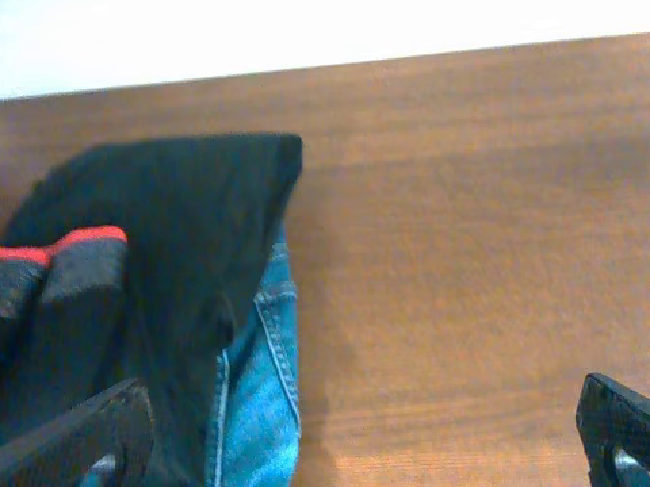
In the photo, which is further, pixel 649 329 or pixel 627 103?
pixel 627 103

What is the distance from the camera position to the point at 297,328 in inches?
15.61

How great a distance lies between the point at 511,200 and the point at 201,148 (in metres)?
0.294

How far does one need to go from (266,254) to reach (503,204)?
0.229 m

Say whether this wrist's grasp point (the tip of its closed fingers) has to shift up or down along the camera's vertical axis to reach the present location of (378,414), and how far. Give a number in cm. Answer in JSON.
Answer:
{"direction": "down", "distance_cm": 10.5}

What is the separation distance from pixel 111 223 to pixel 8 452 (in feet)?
1.031

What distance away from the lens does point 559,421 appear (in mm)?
326

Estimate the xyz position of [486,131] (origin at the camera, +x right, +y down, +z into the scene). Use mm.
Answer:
(171, -118, 451)

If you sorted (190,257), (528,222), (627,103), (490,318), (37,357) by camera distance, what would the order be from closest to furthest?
(37,357) < (190,257) < (490,318) < (528,222) < (627,103)

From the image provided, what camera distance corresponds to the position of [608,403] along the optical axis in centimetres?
7.9

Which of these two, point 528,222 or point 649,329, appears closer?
point 649,329

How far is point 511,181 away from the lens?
42.1 centimetres

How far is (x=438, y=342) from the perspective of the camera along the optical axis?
0.369 m

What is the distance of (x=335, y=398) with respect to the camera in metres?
0.365

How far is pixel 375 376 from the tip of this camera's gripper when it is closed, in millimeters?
285

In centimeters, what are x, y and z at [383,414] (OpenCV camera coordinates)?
(4.8, 13.9, 35.3)

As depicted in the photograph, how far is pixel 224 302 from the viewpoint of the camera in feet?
1.046

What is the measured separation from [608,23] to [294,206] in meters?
0.413

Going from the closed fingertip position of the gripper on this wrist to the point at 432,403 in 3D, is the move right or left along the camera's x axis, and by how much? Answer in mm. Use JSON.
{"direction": "right", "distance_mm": 79}

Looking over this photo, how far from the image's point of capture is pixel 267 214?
37.0cm

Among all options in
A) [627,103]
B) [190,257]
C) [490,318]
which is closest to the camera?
[190,257]

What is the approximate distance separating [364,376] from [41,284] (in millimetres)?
241

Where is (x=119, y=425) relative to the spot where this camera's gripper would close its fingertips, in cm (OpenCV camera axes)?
(-4.7, 0.1, -0.7)

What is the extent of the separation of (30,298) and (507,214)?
380 mm

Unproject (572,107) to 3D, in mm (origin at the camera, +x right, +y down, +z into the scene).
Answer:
(264, -146, 445)

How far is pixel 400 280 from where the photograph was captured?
1.308 feet

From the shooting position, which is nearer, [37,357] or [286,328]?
[37,357]
